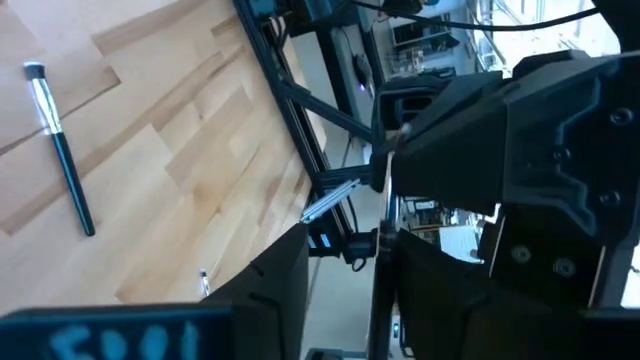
Pointing the fingers straight at the thin dark makeup brush at (392, 206) calls for a shift of 0.011 meters right and 0.016 meters up.
Relative to where the gripper currently aims, the silver ferrule at (45, 106) lies 0.219 meters left and 0.027 meters up.
